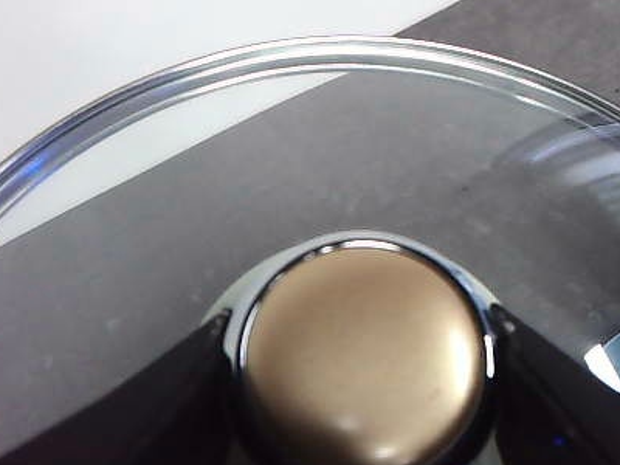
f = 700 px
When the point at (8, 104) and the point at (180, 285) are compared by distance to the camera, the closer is the point at (180, 285).
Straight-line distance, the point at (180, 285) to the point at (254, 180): 124 mm.
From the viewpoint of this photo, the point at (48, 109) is 745 mm away.
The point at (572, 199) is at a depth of 217 mm.
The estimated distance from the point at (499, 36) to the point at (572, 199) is 750 mm.
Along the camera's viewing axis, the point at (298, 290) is 110 mm out.
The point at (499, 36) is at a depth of 904 mm.
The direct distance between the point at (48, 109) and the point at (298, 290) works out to 702 mm.
